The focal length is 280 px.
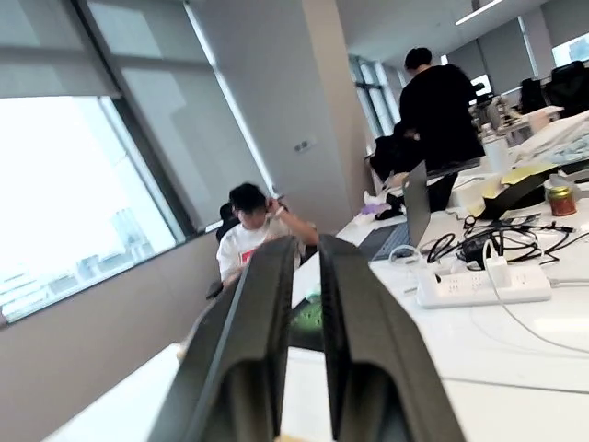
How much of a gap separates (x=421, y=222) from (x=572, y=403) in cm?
67.6

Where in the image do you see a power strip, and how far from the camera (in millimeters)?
(483, 286), 537 millimeters

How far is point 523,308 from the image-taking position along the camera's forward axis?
1.573 feet

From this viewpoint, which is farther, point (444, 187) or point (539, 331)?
point (444, 187)

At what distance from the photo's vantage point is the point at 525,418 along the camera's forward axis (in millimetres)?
314

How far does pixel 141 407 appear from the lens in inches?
24.76

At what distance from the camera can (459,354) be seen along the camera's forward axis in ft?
1.443

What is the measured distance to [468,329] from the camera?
0.481m

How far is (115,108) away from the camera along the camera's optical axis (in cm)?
194.1

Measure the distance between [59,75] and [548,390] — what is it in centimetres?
253.0

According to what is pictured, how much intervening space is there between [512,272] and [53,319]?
1827 mm

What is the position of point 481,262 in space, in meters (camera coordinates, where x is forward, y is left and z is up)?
(0.618, -0.400, -0.065)

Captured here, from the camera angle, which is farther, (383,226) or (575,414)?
(383,226)

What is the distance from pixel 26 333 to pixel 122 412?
3.474ft

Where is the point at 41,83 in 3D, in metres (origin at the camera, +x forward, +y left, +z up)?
(1.620, 1.522, 0.882)

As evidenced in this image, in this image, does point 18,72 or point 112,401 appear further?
point 18,72

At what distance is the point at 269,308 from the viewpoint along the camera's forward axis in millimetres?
64

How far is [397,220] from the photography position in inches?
48.03
